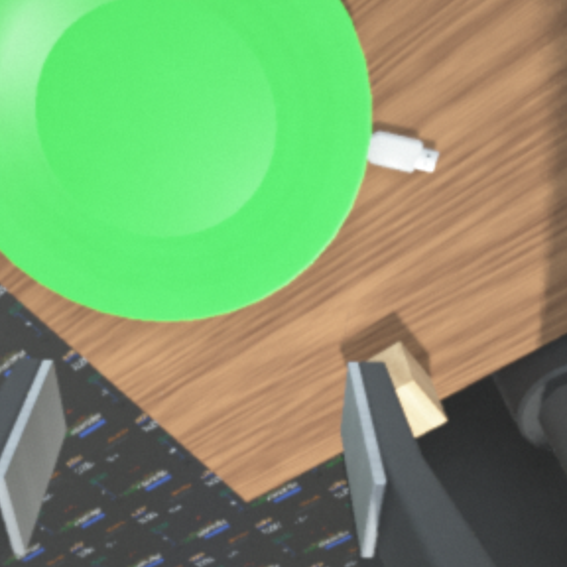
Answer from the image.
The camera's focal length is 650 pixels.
Using depth, how far is the plate at pixel (150, 99) from the block at pixel (412, 388), in metres?
=> 0.25 meters
Along the viewing direction, how far away is the point at (266, 455), in metres?
=> 0.53 meters
which one is more distant the block at pixel (412, 388) or the plate at pixel (150, 99)
=> the block
quick q: the point at (471, 371) farther from cam than the point at (26, 89)? Answer yes or no.
=> yes
In this photo, does the plug at pixel (400, 152) lie less than 0.18 meters from the point the shot was taken from? Answer yes or no.
=> no
Quick one: depth of the point at (107, 566), in metres?
=> 1.78 meters
In this picture, how far from the camera is the point at (402, 152), in metres?
=> 0.40 meters
